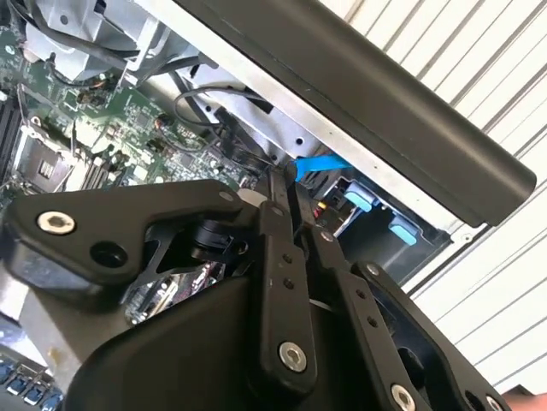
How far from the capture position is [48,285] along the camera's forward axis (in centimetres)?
6.5

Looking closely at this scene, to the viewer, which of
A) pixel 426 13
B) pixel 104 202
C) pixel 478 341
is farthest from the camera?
pixel 478 341

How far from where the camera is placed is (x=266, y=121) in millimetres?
242

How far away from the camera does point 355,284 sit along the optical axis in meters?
0.098

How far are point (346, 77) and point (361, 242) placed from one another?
0.161 m

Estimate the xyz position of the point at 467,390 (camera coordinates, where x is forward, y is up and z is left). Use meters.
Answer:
(0.080, -0.045, -0.047)

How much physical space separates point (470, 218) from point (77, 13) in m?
0.281

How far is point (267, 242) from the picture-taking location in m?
0.099

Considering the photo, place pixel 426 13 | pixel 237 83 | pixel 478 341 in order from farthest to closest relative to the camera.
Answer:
1. pixel 478 341
2. pixel 426 13
3. pixel 237 83

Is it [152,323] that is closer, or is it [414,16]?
[152,323]

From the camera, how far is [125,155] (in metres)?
0.364

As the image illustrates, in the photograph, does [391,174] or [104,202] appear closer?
[104,202]

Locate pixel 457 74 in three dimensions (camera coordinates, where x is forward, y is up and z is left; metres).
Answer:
(0.287, 0.111, -0.159)

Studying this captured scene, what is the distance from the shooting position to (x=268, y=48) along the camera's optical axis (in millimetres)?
157

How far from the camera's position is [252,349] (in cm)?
6.6

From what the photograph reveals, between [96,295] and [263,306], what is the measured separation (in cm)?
3.4

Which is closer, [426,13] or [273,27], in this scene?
[273,27]

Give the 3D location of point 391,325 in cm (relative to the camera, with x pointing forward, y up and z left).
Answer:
(10.5, -3.8, -3.7)

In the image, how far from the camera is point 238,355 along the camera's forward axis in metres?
0.068

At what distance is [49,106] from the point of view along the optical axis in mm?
360

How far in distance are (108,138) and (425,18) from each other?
0.323 m

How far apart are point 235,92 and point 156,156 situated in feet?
0.517

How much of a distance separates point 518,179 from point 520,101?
0.173 meters
